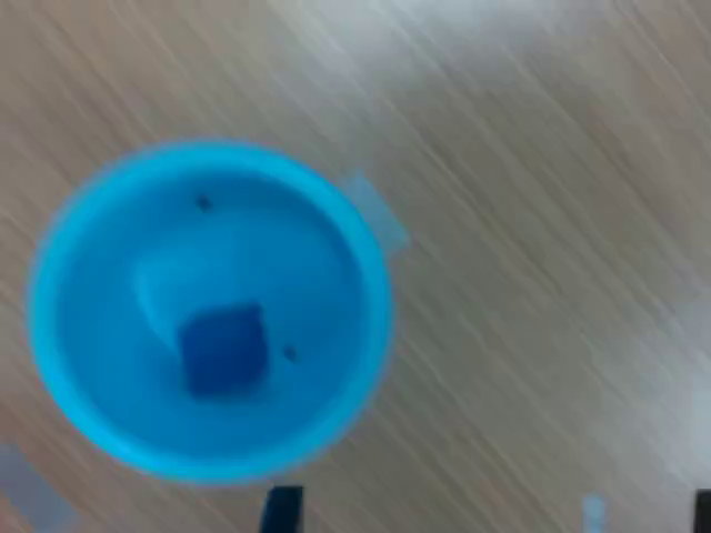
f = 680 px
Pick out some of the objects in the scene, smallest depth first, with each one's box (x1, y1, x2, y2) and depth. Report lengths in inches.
- blue bowl: [28, 141, 393, 483]; 9.7 in
- clear tape piece: [341, 173, 411, 257]; 10.2 in
- clear tape piece: [0, 444, 76, 533]; 10.9 in

